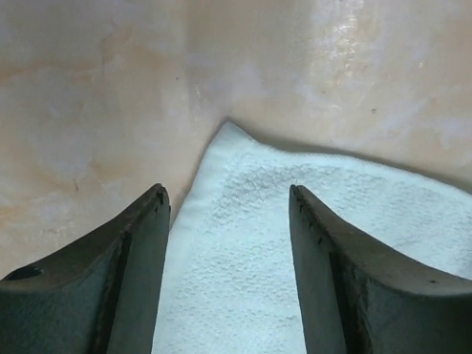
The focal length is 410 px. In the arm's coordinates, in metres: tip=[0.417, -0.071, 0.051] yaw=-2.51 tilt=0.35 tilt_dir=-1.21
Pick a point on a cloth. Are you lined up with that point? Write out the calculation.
Cloth: at (228, 328)
Where the gripper would land: (220, 143)
Error right in the picture ≈ 0.004 m
Error up in the picture ≈ -0.144 m
Picture right, in the arm's axes = (cos(yaw), sin(yaw)) = (cos(-2.51), sin(-2.51)) = (-0.807, -0.590)
Picture up, in the arm's axes = (-sin(yaw), cos(yaw)) = (0.590, -0.807)
Move = error right × picture right + error up × picture up = 0.004 × (-0.807, -0.590) + (-0.144) × (0.590, -0.807) = (-0.088, 0.114) m
Target = tip + move = (0.417, -0.071) + (-0.088, 0.114) = (0.329, 0.043) m
Distance to move = √((-0.088)² + 0.114²) = 0.144 m
Lined up (within 0.02 m)? 0.144 ≥ 0.02, so no
